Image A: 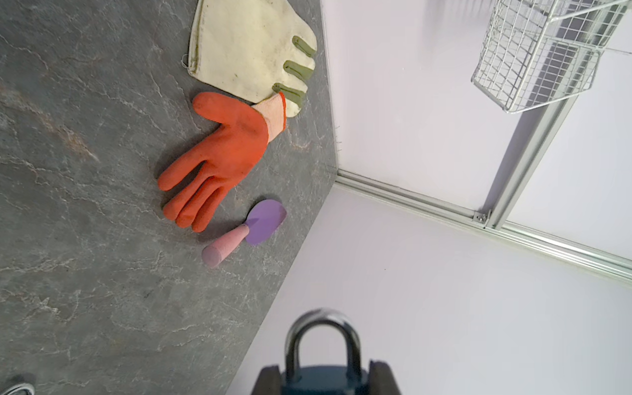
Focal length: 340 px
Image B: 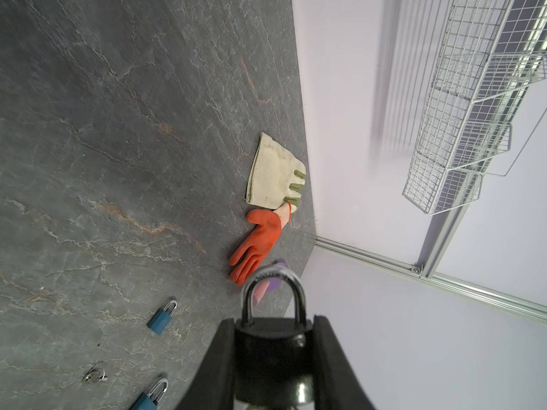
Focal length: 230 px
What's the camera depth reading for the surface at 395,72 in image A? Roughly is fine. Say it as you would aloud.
six hundred twenty-three millimetres

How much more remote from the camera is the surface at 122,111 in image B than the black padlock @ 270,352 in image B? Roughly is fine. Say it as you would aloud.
one hundred forty millimetres

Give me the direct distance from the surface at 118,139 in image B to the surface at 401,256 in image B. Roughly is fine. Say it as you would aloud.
eight hundred ninety-seven millimetres

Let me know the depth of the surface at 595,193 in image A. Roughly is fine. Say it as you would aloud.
six hundred seventeen millimetres

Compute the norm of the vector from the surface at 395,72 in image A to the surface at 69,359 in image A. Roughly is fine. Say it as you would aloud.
six hundred three millimetres

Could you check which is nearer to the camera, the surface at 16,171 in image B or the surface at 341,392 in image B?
the surface at 341,392 in image B

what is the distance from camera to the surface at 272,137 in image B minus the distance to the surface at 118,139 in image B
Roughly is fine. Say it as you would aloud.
two hundred fifty-one millimetres

